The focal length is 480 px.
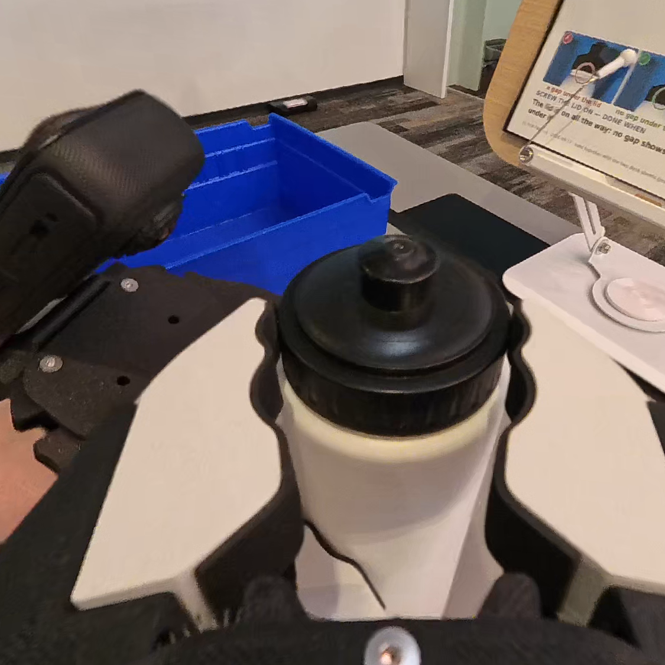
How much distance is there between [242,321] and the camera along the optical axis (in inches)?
4.70

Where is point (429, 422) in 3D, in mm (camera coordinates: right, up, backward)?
(25, -22, -115)

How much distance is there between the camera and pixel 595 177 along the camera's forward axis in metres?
0.32

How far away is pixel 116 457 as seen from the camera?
0.09 metres

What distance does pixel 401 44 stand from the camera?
10.731 feet

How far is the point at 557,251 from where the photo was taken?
49.1 cm

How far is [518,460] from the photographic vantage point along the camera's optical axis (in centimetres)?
7.5

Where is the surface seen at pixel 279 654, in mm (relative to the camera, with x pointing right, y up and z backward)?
(-5, -34, -52)

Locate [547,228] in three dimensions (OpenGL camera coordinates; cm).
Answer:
(25.8, 12.5, -53.6)

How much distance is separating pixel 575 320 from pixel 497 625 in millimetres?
418

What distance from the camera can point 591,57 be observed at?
322 mm

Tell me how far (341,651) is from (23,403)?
14.5cm

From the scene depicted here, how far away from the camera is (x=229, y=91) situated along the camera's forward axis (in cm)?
286.5

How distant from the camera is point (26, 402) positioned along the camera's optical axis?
161mm
